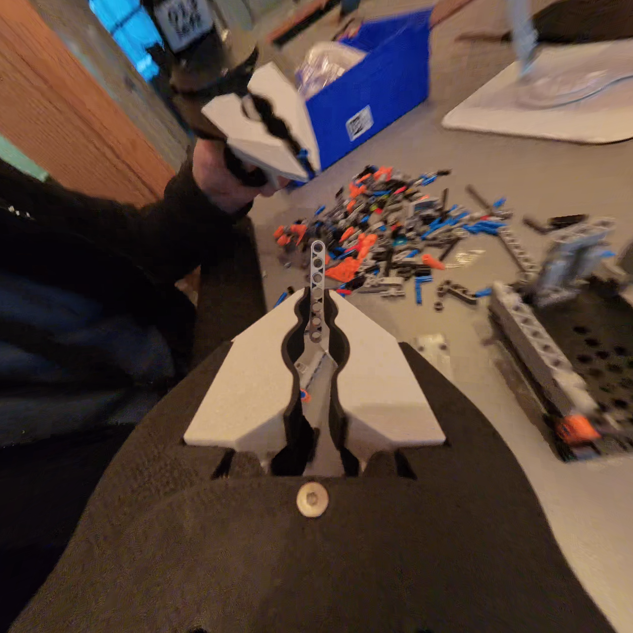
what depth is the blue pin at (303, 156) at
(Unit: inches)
6.8

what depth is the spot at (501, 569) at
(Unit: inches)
1.6

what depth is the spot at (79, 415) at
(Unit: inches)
8.6

